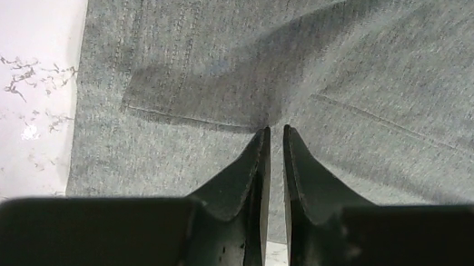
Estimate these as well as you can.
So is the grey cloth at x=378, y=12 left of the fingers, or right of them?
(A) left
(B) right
B
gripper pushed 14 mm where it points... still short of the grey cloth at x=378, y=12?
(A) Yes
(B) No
A
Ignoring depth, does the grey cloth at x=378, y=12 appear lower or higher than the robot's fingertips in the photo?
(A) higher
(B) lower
A
